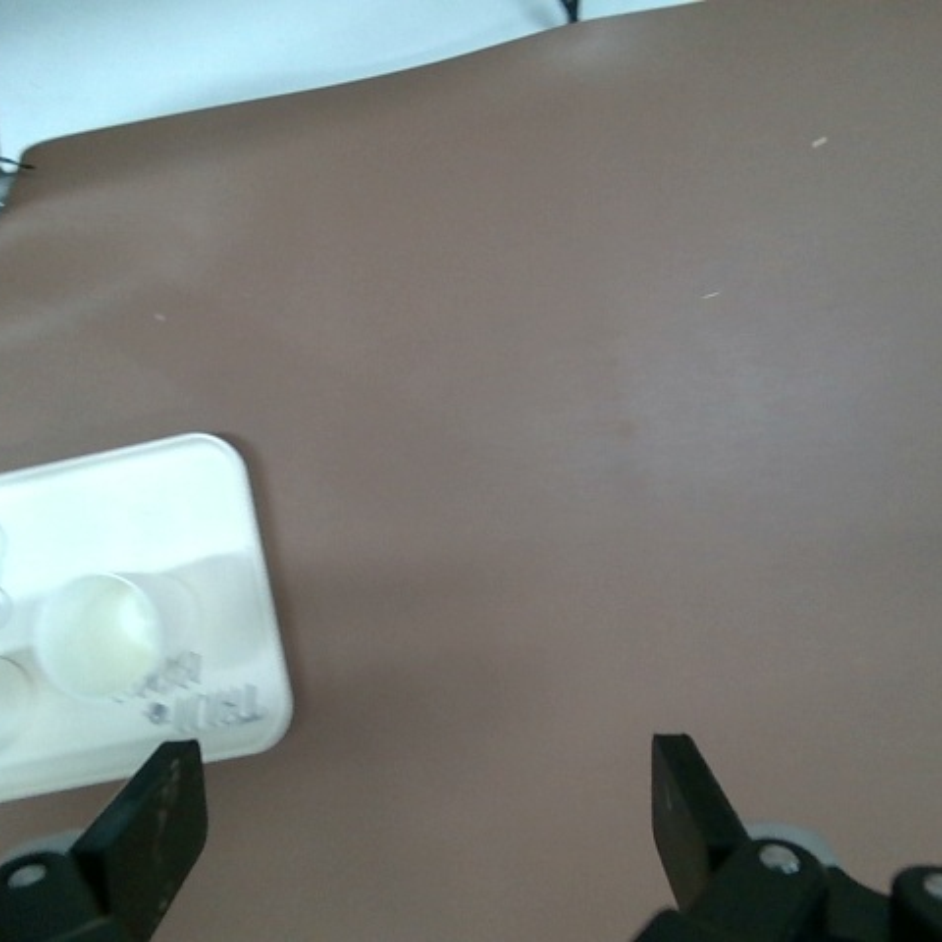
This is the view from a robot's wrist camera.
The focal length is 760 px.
The lateral and vertical move bringing the gripper in line with the tray @ (220, 491) is 163 millimetres to the left and 6 millimetres up.
Depth-wise, along the approach, the tray @ (220, 491) lies in front of the fingers by 365 millimetres.
